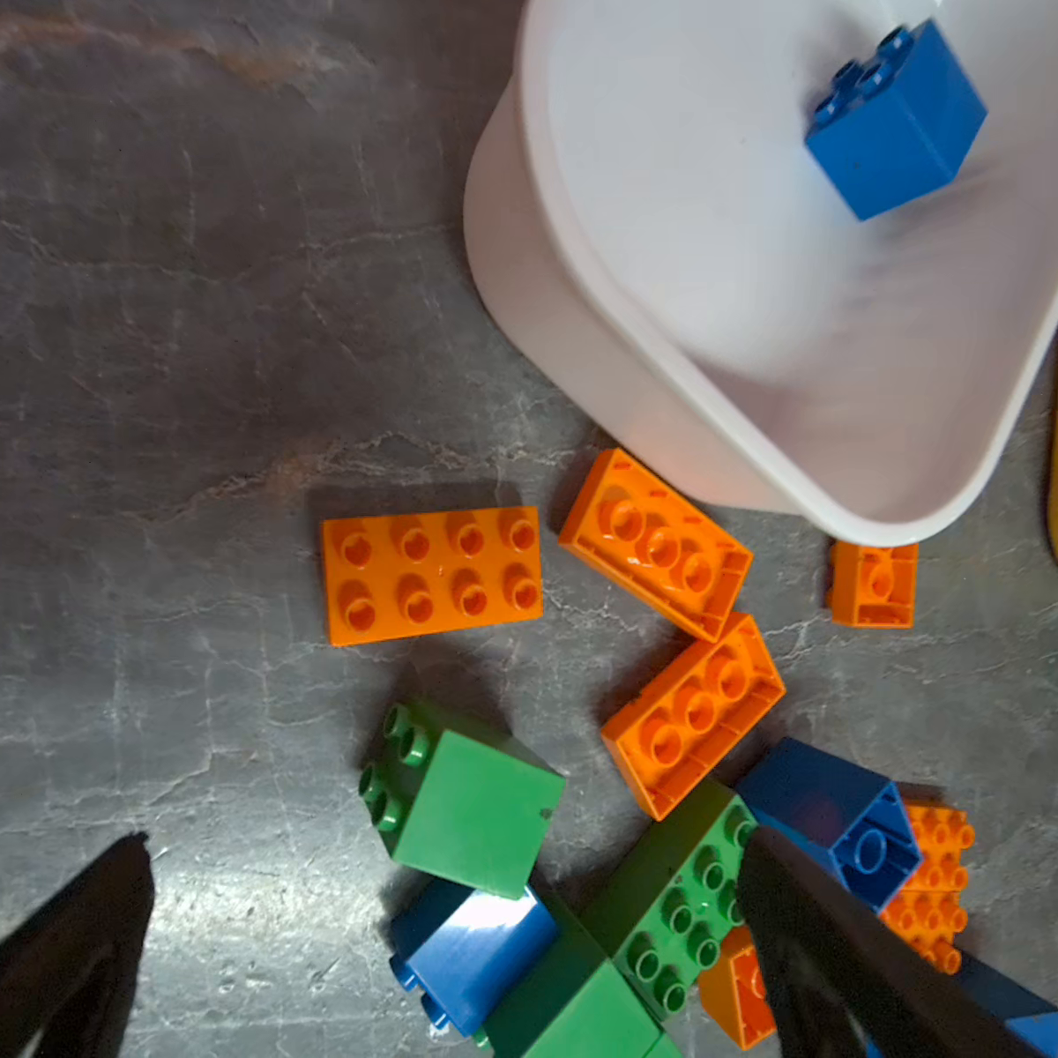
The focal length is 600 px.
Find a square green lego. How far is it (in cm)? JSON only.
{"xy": [456, 787], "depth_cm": 14.8}
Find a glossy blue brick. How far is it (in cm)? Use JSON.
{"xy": [467, 938], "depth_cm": 16.7}
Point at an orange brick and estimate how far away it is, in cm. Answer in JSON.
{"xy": [638, 531], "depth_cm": 18.8}
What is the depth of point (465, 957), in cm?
16.7
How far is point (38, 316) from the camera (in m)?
0.14
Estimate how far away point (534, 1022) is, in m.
0.16
